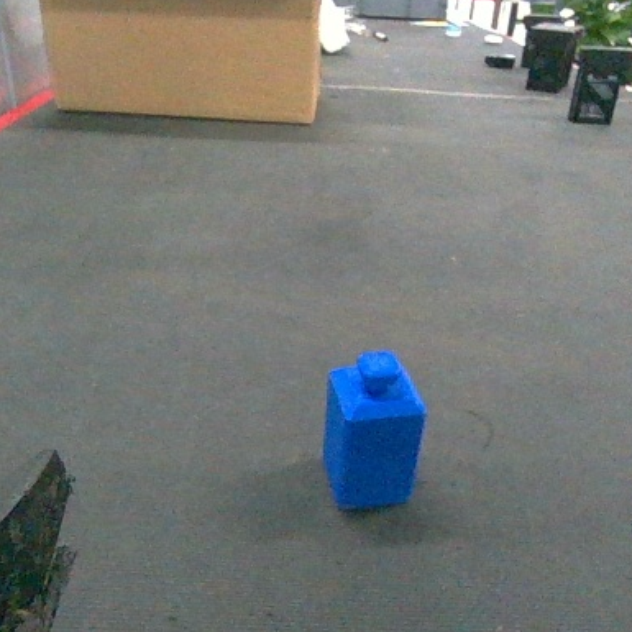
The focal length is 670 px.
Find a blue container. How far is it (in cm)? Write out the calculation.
Pixel: (375, 407)
Edge pixels: (325, 430), (422, 430)
Apparent span = 422 - 325 = 97 px
True span ≈ 5.7 cm
Distance from the camera = focal length × true span / apparent span = 670 × 5.7 / 97 = 39.4 cm
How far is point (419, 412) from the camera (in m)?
0.360
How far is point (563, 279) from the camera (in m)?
0.672
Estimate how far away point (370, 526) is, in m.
0.381
